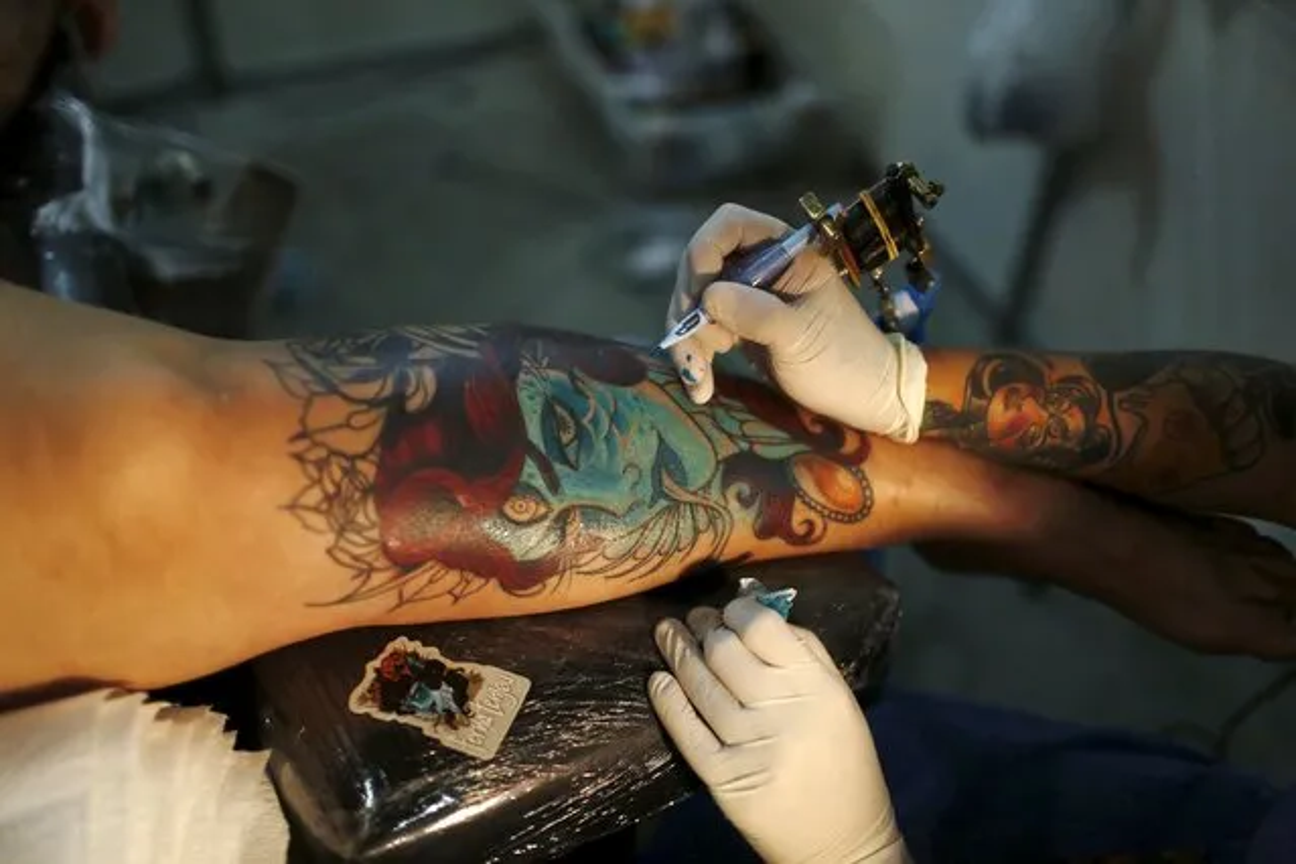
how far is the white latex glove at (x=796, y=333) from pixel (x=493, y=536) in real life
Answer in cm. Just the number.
17.2
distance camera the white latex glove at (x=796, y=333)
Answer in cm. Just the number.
88.8
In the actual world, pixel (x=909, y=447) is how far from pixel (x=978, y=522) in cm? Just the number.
5.7
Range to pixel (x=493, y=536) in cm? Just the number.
83.7
